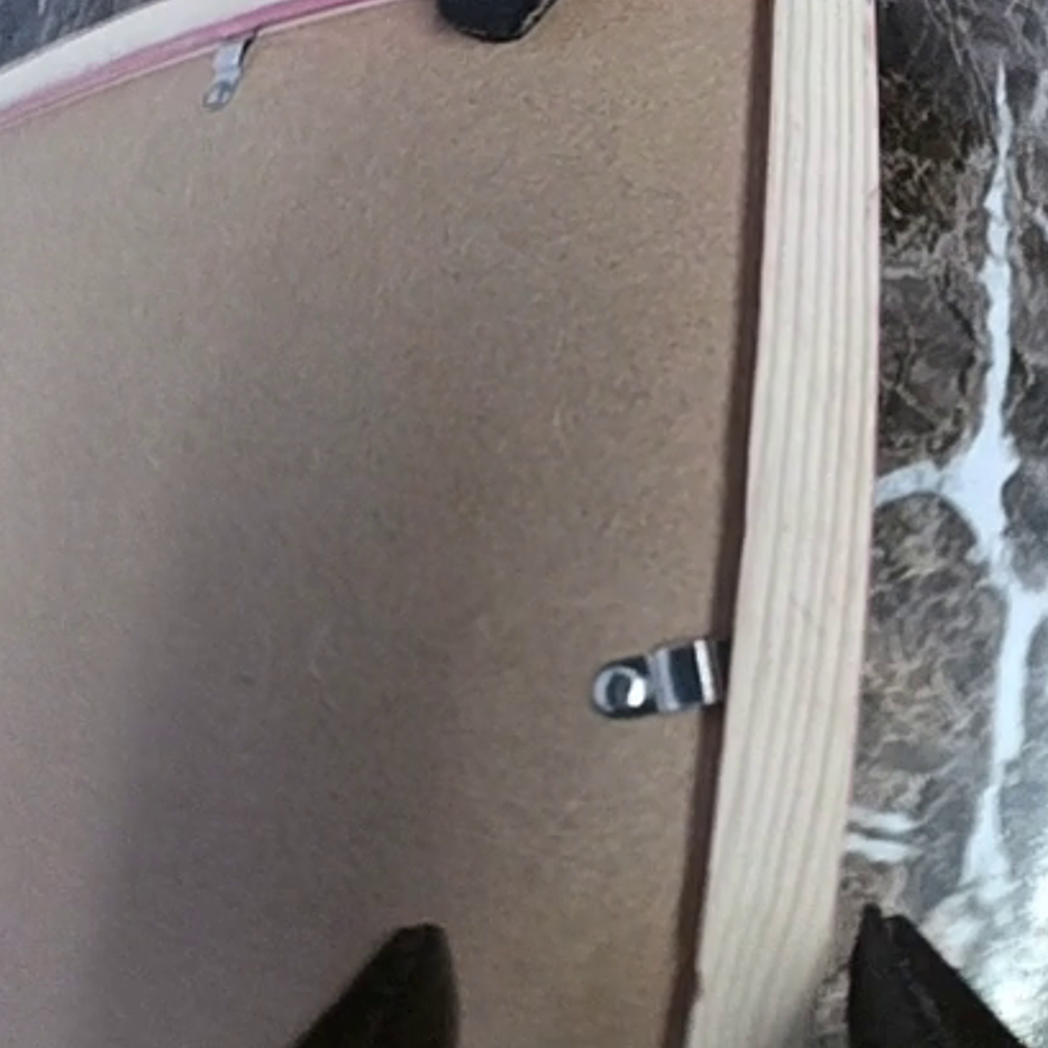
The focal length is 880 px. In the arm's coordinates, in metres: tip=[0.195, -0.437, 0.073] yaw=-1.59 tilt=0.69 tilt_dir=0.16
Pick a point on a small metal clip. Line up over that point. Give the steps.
Small metal clip: at (680, 677)
Spot straight below the gripper: (662, 948)
Offset right in the image ≈ 0.003 m
Offset up in the image ≈ 0.035 m
Image right, in the arm's axes = (cos(yaw), sin(yaw)) = (cos(-1.59), sin(-1.59)) = (-0.019, -1.000)
Image up, in the arm's axes = (-sin(yaw), cos(yaw)) = (1.000, -0.019)
Move = offset right × image right + offset up × image up = 0.003 × (-0.019, -1.000) + 0.035 × (1.000, -0.019) = (0.035, -0.004) m
New position = tip + move = (0.195, -0.437) + (0.035, -0.004) = (0.230, -0.441) m
Length of the move = √(0.035² + (-0.004)²) = 0.035 m
Lined up before the move (within 0.02 m)? 0.035 ≥ 0.02, so no
